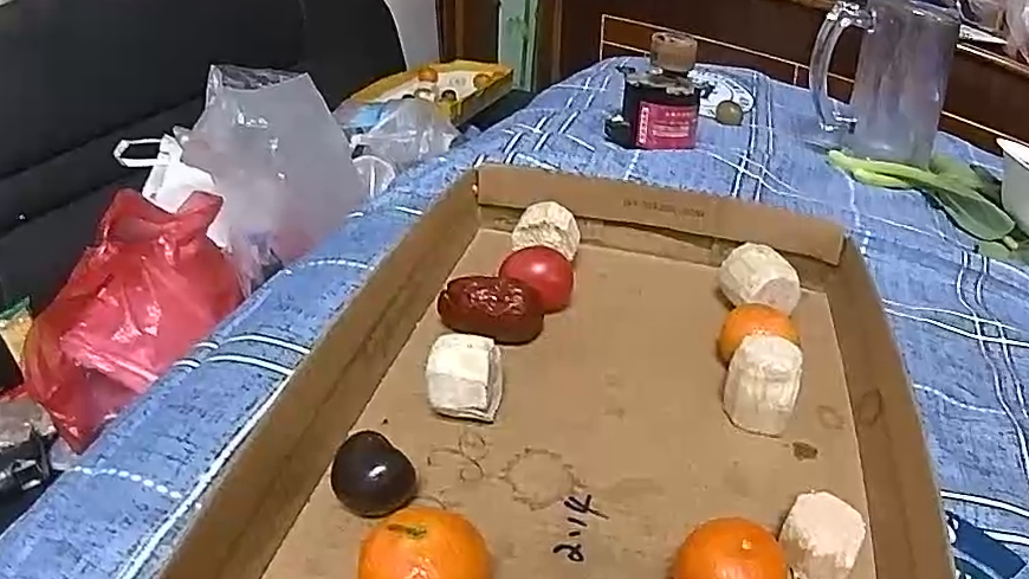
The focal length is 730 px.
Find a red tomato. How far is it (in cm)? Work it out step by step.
Position in the image: (538, 277)
Endpoints: (513, 251), (571, 296)
Span in the image = sqrt((571 - 513)**2 + (296 - 251)**2) = 73 px
Physical span ~ 3.2 cm
Depth = focal length * physical span / span in the image = 730 * 3.2 / 73 = 32.0 cm
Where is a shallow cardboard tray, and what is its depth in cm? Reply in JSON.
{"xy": [279, 429], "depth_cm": 22.0}
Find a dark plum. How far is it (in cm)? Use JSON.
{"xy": [371, 474], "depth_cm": 22.1}
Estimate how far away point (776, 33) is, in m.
0.965
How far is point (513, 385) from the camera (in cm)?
28.2
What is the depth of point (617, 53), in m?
1.201
